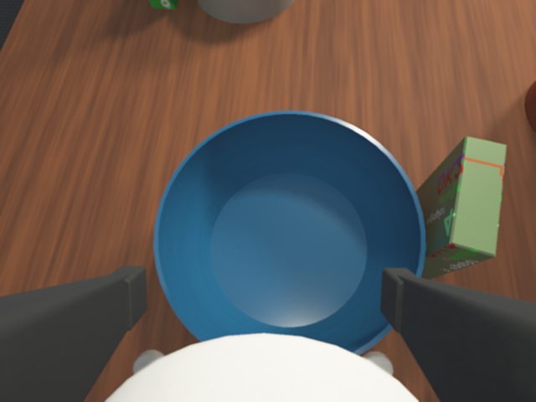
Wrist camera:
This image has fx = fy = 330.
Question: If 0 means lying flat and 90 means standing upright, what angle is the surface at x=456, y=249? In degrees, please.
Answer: 88

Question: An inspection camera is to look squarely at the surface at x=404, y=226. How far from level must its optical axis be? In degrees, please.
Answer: 14

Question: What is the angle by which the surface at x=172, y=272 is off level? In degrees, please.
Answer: 78

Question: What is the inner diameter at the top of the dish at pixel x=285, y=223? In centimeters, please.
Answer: 12.9

